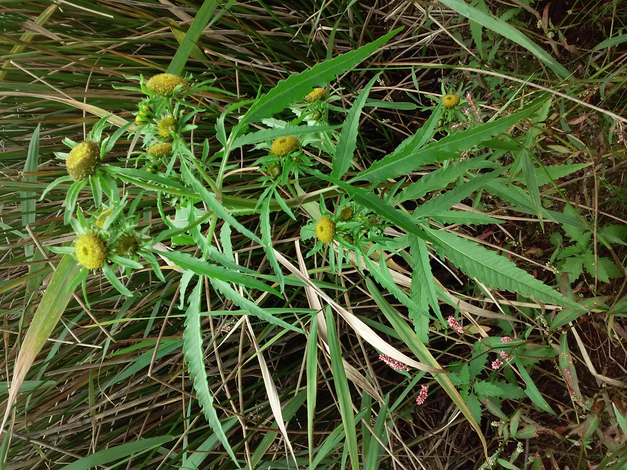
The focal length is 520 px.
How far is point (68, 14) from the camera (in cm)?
44.3
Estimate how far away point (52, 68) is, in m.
0.437
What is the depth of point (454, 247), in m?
0.275
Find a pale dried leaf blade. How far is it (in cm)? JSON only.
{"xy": [360, 324], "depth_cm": 34.4}
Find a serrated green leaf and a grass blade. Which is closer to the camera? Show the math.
Serrated green leaf: pixel (441, 148), depth ≈ 25.0 cm
Grass blade: pixel (423, 355), depth ≈ 34.4 cm
Compare the depths: 25.0 < 34.4
Closer: serrated green leaf
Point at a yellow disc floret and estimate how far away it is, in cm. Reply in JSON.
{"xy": [83, 160], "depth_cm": 24.3}
